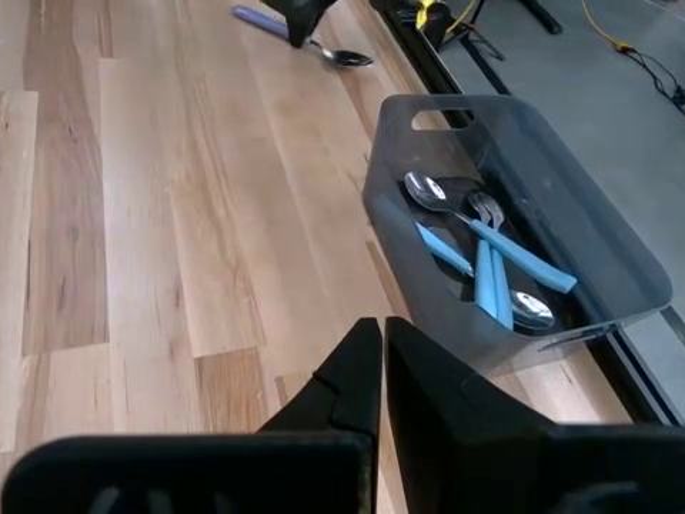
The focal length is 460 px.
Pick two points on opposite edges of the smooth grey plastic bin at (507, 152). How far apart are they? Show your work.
Physical size ≈ 15.9 cm
Opposite edges: (390, 265), (587, 174)
Size in the image = √((587 − 390)² + (265 − 174)²) = 217 px
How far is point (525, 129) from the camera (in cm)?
37.2
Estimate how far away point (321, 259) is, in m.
0.337
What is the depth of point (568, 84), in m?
2.436
